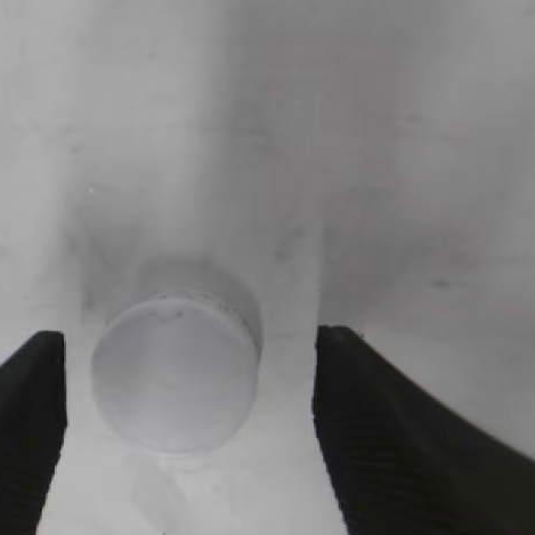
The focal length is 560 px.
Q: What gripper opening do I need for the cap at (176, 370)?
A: Approximately 41 millimetres.
